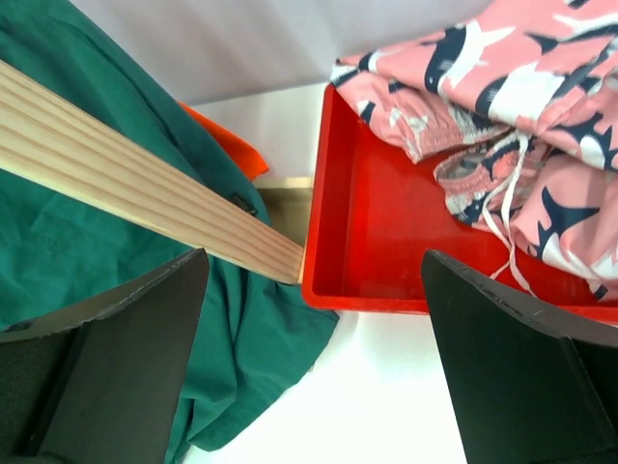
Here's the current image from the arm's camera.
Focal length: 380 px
camera to the wooden post @ (146, 188) distance pls
Answer in inches. Number only.
9.6
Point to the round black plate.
round black plate not visible
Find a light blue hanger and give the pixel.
not found
